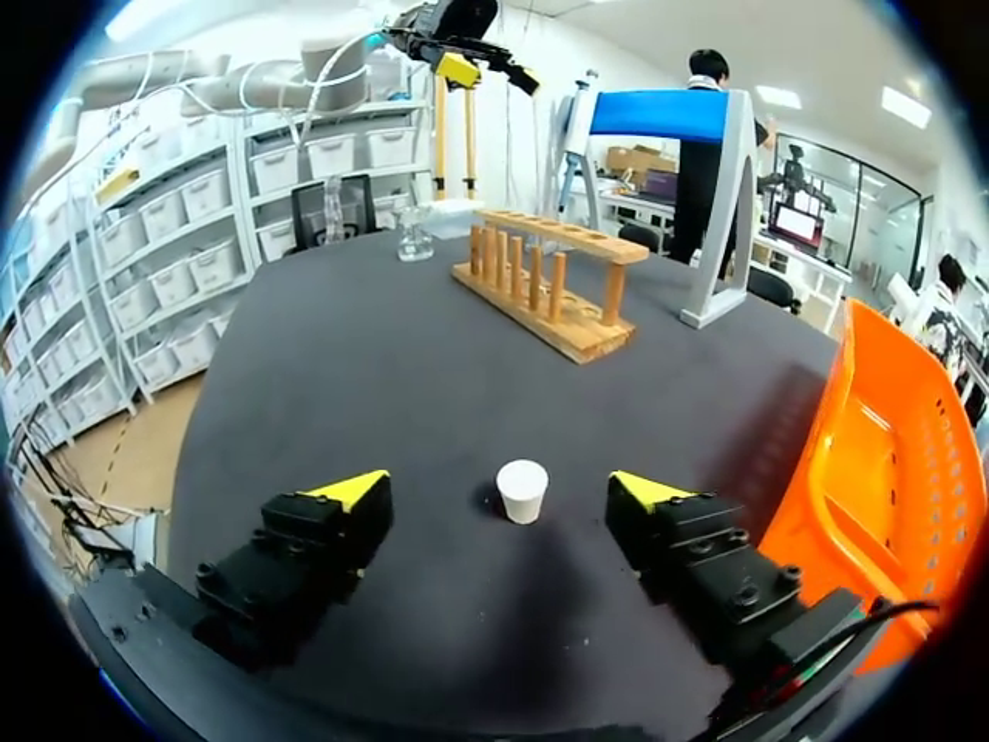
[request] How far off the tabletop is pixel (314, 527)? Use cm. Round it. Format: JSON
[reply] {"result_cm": 7}
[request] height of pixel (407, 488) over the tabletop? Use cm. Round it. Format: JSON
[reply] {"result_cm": 0}
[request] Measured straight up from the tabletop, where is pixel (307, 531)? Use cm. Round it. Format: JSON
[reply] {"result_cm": 7}
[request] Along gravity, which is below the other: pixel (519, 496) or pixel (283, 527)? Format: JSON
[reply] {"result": "pixel (519, 496)"}
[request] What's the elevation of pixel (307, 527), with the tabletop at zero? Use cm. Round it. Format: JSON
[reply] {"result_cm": 7}
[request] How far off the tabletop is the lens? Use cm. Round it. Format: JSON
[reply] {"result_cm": 14}
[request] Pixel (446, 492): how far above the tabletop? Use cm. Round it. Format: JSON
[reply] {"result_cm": 0}
